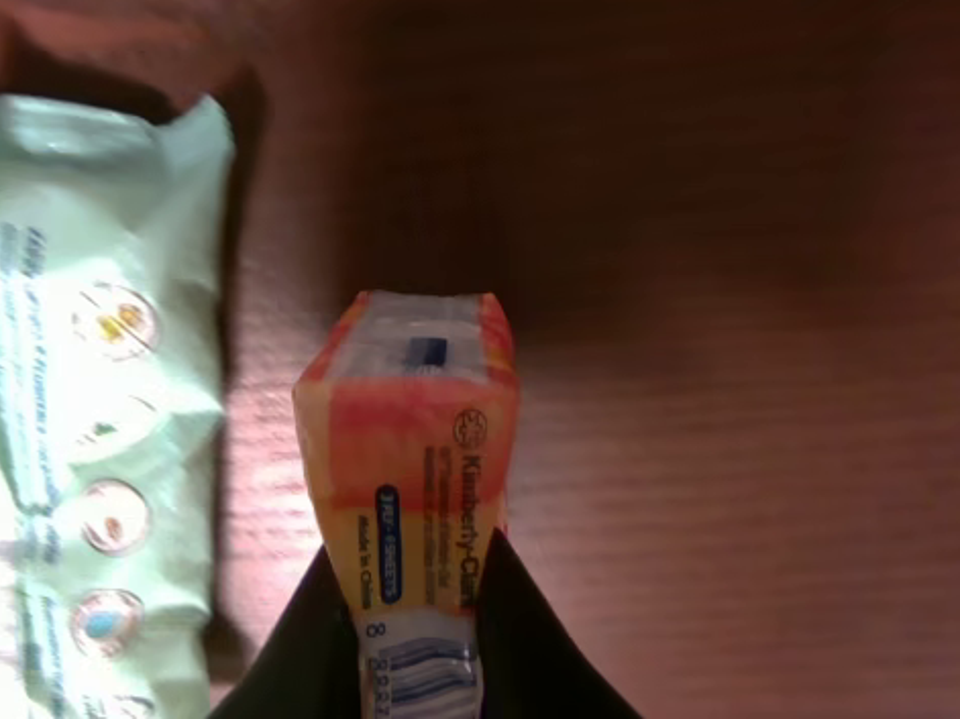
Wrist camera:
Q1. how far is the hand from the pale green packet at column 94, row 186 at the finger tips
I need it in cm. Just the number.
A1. 7

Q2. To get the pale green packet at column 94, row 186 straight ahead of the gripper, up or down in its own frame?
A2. up

